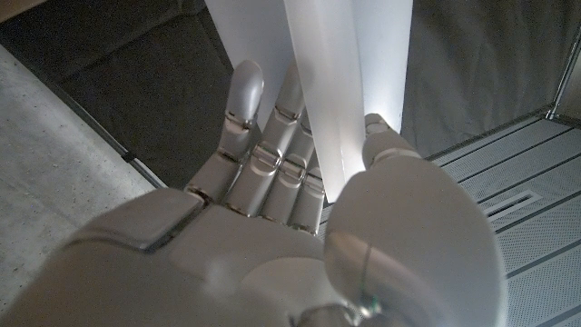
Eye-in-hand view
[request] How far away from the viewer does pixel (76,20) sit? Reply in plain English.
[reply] 437 mm.
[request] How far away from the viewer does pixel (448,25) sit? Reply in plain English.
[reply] 613 mm.
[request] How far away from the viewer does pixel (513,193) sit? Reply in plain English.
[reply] 1416 mm.
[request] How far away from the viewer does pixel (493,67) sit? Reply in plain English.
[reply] 719 mm.
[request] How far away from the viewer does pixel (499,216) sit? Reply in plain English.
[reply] 1346 mm.
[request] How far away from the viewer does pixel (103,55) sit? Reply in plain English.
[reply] 477 mm.
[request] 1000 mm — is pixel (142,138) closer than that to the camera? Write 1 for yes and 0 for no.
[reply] 1
